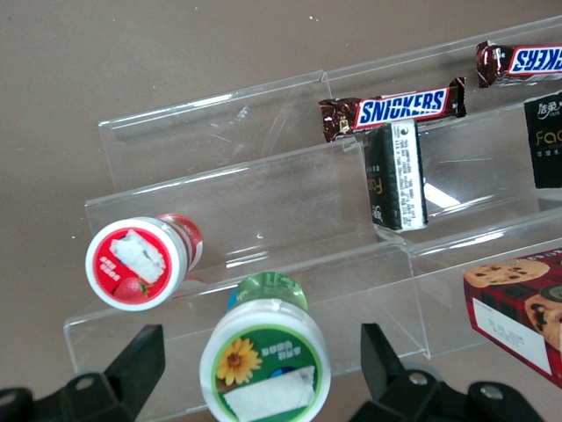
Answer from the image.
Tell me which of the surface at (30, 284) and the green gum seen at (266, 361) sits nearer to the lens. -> the green gum seen at (266, 361)
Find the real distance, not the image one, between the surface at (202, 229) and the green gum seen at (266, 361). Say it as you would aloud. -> twenty-five centimetres
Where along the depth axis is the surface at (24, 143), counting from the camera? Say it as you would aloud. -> thirty-five centimetres
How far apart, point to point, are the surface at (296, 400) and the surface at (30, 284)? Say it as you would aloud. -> thirty-six centimetres
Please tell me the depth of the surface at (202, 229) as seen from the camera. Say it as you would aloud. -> thirty-seven centimetres
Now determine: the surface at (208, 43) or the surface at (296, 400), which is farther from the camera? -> the surface at (208, 43)
